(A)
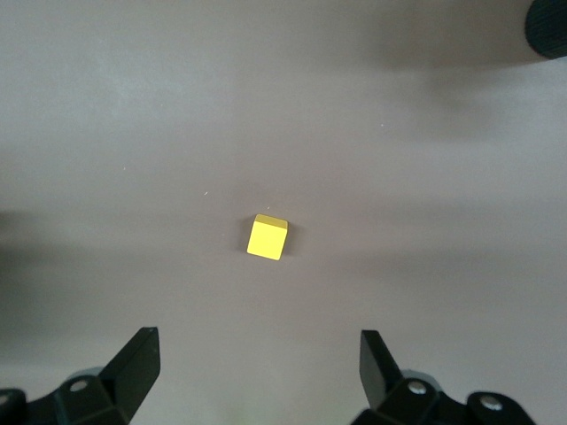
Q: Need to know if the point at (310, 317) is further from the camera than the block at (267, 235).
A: yes
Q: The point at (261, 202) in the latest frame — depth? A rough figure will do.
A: around 535 mm
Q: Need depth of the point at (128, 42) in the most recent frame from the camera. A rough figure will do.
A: around 486 mm
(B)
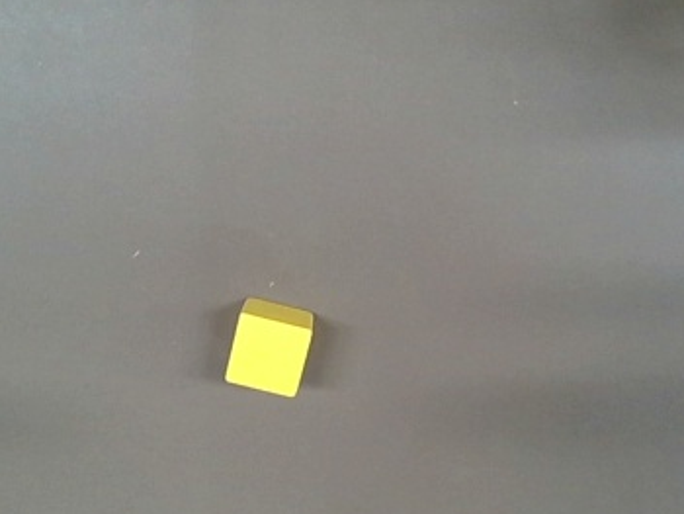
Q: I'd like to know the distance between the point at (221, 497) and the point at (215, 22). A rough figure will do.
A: around 347 mm
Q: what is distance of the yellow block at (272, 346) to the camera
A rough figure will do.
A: around 504 mm
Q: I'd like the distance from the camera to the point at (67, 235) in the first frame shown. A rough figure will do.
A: around 553 mm
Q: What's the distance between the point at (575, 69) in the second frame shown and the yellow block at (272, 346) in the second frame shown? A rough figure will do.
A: around 278 mm
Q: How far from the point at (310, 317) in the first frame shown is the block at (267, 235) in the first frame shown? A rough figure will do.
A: around 176 mm
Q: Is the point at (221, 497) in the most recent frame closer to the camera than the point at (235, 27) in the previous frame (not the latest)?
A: no
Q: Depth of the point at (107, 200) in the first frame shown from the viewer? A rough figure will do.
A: around 538 mm
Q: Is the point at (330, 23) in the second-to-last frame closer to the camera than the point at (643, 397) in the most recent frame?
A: yes
